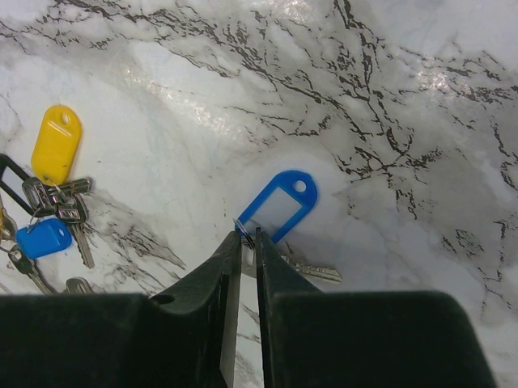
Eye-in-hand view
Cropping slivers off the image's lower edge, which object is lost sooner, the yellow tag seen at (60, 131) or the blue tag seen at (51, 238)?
the blue tag
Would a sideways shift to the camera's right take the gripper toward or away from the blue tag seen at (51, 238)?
away from
